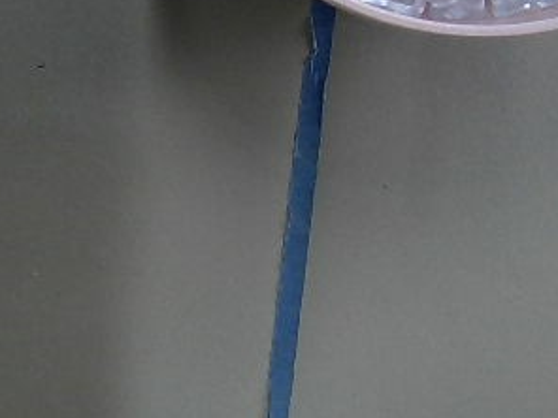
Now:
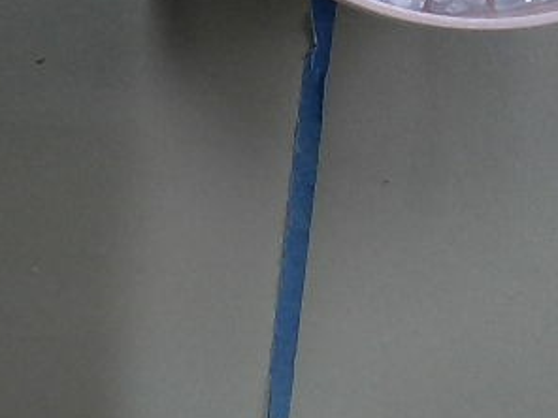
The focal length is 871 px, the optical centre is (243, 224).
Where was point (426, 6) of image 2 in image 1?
[426, 12]
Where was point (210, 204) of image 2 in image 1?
[209, 208]
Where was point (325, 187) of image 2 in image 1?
[324, 191]
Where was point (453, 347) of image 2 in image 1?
[452, 351]
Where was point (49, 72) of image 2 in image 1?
[50, 77]
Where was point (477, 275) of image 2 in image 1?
[476, 280]
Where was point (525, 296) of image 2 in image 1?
[523, 300]
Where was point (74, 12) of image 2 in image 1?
[74, 17]
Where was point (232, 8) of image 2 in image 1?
[232, 13]
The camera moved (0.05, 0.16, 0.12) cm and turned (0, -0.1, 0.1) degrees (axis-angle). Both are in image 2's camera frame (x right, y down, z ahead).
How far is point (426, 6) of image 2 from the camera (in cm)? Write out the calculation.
Match in image 1: (426, 12)
Lens distortion: small
Without the rotation = (426, 12) rotated by (0, 0.1, -0.1) degrees = (427, 12)
Shift in y = 12 - 6 = 6 px, too small to triangulate
Estimated depth ~ 29.5 cm
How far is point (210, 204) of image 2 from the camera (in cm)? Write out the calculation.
Match in image 1: (209, 208)
Lens distortion: small
Without the rotation = (209, 208) rotated by (0, 0.1, -0.1) degrees = (210, 208)
Shift in y = 208 - 204 = 4 px, too small to triangulate
Estimated depth ~ 35.6 cm
